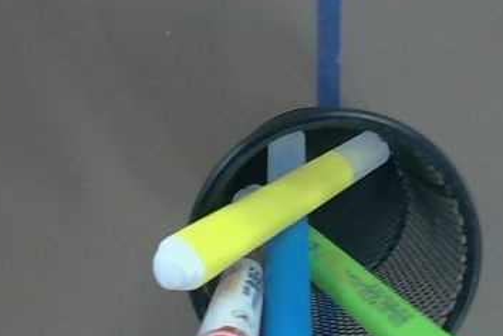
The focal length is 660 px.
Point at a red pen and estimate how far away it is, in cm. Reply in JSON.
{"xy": [228, 333], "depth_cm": 15.7}
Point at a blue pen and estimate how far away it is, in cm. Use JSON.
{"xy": [287, 313], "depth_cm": 20.0}
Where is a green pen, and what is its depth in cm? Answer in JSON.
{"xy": [391, 313], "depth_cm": 20.2}
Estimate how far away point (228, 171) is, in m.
0.197
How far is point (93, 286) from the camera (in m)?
0.296
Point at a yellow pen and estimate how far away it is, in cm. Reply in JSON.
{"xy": [270, 210], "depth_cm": 20.4}
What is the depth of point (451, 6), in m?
0.275
